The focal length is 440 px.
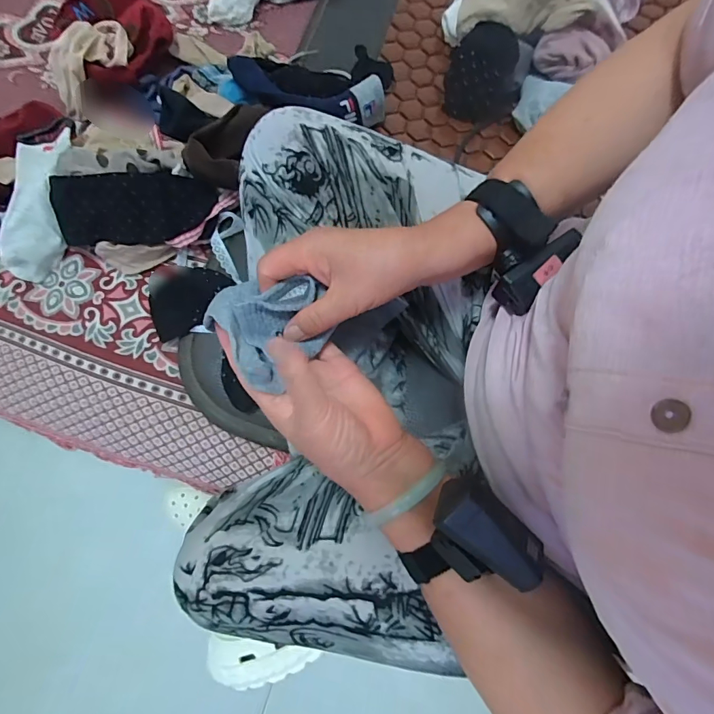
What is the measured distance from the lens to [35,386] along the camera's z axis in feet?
1.589

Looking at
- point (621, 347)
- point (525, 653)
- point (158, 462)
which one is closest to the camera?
point (621, 347)

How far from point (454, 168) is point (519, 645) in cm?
38.6

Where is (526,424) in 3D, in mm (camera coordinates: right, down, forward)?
(110, 44, 291)

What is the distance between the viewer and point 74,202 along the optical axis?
0.457 meters

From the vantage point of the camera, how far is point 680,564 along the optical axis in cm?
15.5

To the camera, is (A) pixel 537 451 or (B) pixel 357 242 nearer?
(A) pixel 537 451

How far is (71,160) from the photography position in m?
0.452

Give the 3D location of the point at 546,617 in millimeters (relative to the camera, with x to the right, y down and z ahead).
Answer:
(114, 157, 271)

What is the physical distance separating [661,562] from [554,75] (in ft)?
1.868

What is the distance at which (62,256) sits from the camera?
521 millimetres

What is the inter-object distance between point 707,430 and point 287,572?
290 millimetres

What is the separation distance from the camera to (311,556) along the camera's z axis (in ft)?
1.112

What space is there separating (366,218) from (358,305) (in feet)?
0.411

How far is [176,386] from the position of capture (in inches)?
19.05

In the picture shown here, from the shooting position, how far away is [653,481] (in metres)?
0.167

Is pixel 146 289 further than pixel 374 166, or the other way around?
pixel 146 289

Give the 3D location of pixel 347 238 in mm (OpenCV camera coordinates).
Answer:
(-8, -84, 310)

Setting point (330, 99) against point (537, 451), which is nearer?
point (537, 451)

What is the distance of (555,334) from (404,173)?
0.727 feet

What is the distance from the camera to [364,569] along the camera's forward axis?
1.082 ft

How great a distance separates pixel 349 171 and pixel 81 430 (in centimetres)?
40.5

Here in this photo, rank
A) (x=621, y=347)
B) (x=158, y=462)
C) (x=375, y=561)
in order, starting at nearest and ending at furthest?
(x=621, y=347)
(x=375, y=561)
(x=158, y=462)
